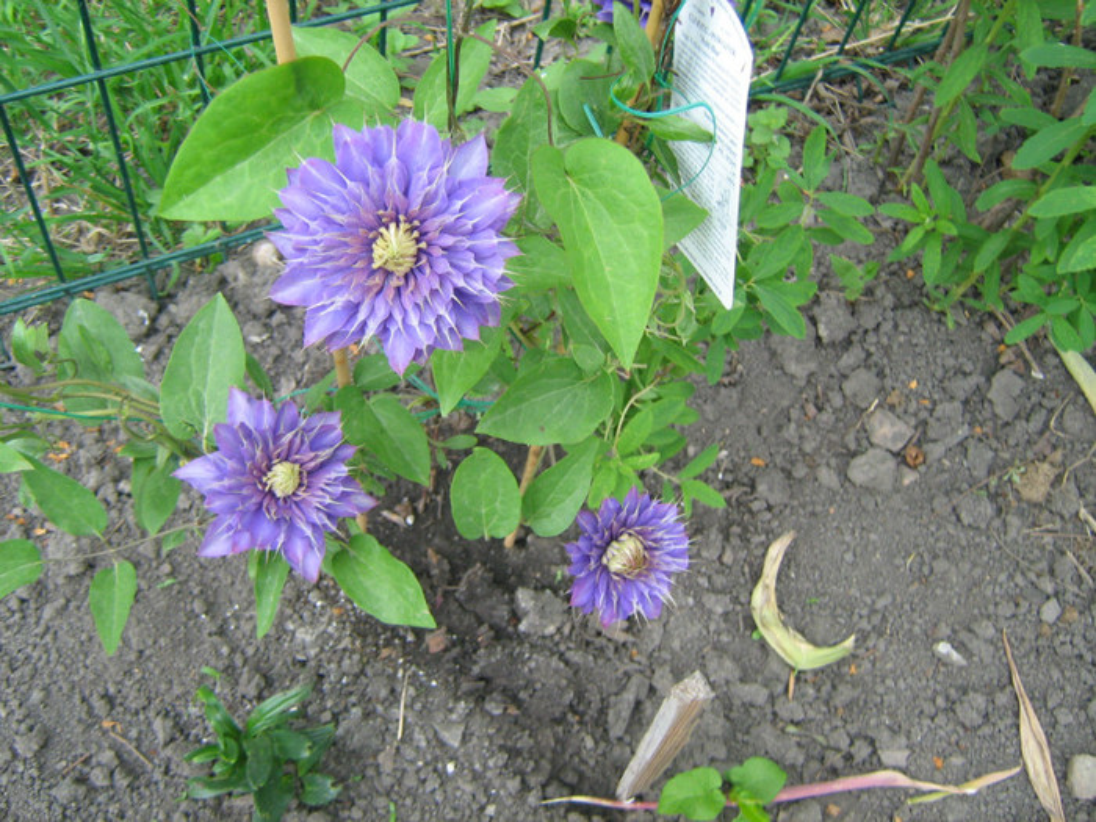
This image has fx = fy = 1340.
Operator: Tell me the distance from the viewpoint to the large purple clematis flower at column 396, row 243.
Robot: Around 61.0 cm
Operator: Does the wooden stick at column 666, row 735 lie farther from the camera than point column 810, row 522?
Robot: No
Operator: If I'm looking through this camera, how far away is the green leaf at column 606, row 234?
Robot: Around 62.5 cm
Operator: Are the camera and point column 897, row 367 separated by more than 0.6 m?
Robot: Yes
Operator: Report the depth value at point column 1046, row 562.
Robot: Around 99.5 cm
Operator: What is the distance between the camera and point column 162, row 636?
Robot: Around 92.0 cm
